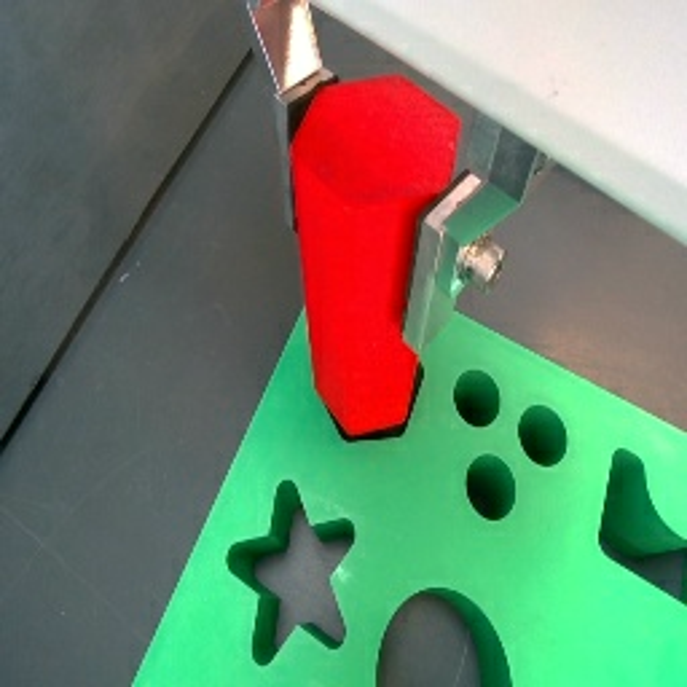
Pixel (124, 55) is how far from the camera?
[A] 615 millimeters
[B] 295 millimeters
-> [B]
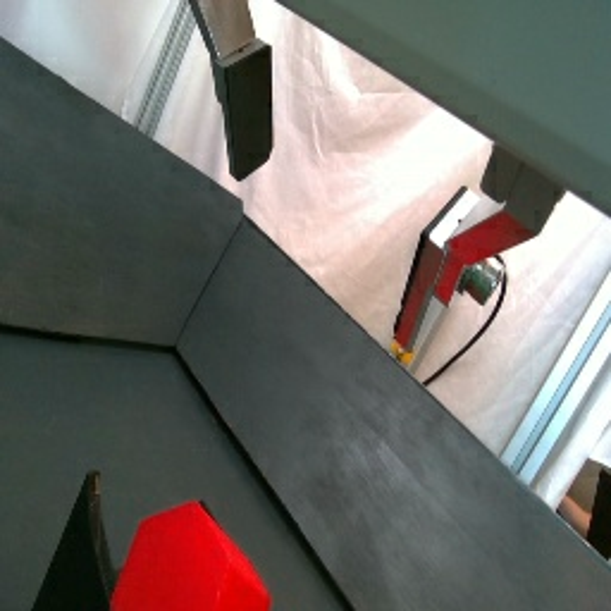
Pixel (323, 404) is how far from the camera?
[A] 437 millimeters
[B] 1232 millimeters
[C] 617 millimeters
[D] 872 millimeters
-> [A]
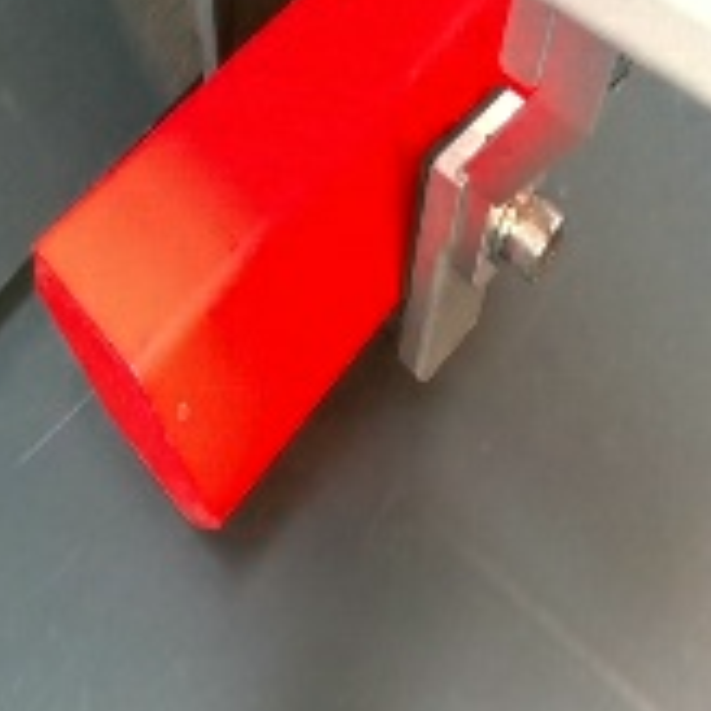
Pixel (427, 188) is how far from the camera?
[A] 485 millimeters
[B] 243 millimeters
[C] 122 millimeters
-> [C]
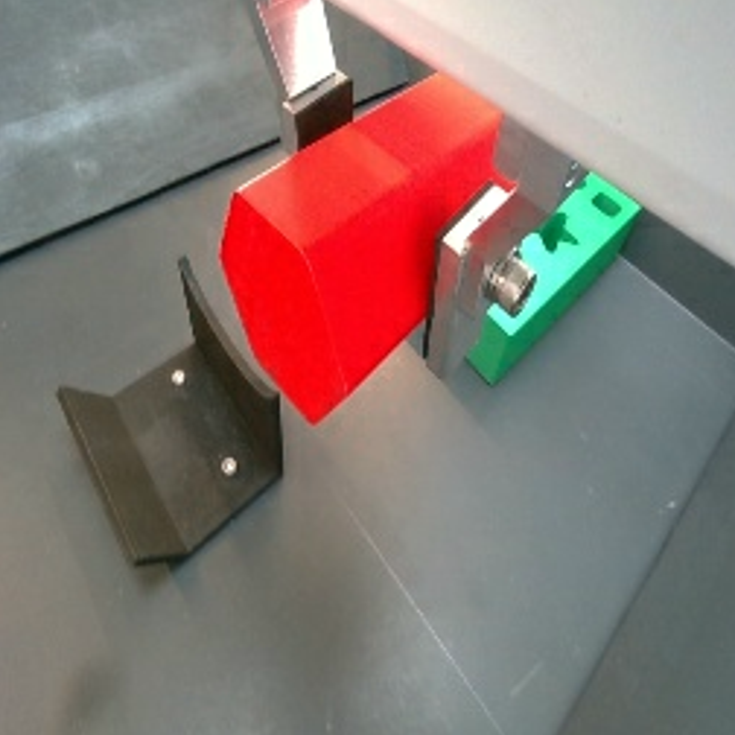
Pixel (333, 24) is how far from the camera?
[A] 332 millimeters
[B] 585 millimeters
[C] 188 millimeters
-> [B]
